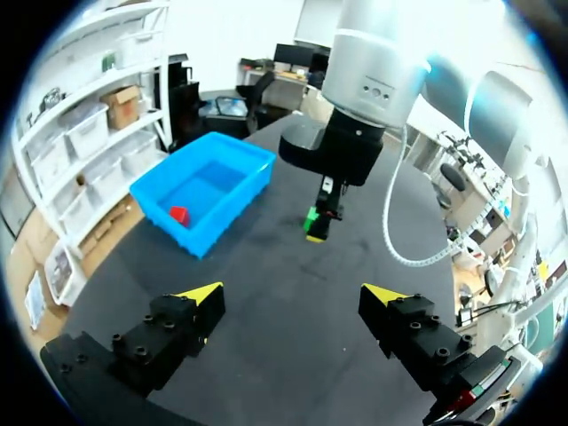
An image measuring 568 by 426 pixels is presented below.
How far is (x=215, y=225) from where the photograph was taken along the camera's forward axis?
253mm

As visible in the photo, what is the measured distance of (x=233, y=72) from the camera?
73.12 inches

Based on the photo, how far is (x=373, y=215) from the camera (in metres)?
0.406

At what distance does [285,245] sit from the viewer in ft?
0.994

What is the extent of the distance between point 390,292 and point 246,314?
0.625ft

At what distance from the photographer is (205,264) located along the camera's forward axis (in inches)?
9.79

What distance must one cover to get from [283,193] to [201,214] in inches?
6.68

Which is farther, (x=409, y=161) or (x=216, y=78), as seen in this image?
(x=409, y=161)

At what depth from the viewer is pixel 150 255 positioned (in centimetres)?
23.0

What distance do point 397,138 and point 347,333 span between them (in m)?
2.831

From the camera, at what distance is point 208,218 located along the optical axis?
220mm

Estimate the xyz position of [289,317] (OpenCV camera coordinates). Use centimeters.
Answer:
(-0.3, 13.5, 22.7)

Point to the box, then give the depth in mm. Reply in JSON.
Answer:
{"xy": [232, 200], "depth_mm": 261}

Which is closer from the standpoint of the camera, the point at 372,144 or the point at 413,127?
the point at 372,144

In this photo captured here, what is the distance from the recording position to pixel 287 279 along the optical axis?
0.869 feet

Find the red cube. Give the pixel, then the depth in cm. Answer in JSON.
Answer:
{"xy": [179, 214], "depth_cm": 25.4}

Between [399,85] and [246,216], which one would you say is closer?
[399,85]

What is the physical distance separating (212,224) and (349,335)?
0.252 m

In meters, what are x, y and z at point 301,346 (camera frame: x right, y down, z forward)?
(0.012, 0.168, 0.202)
